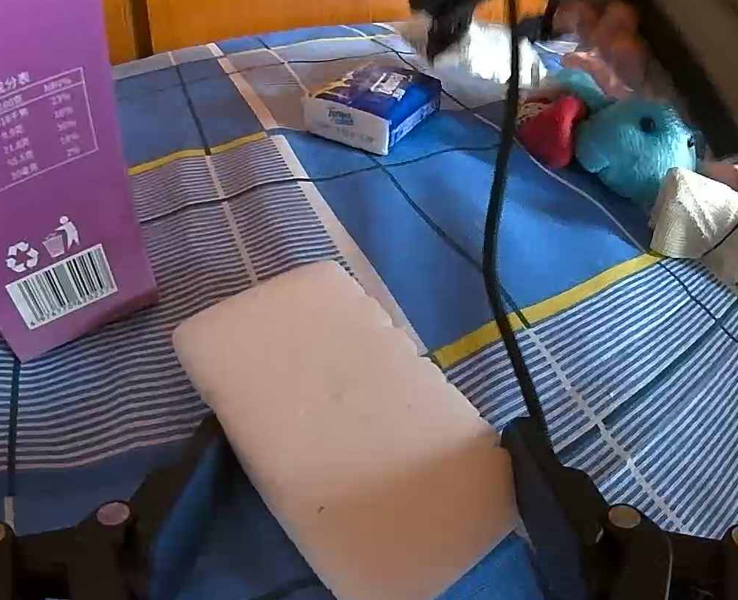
[INFO] the blue-white tissue pack near (371, 103) distance from viewpoint: 22.8cm
[INFO] further back: the tied white cloth roll near (733, 229) or the blue checked bedsheet near (629, 377): The tied white cloth roll
[INFO] the open purple carton near (24, 155) camera distance: 9.3cm
[INFO] distance camera to the blue plush toy near (637, 141): 19.7cm
[INFO] the red heart near (552, 129) vs the pale foam block near (349, 437) nearer camera: The pale foam block
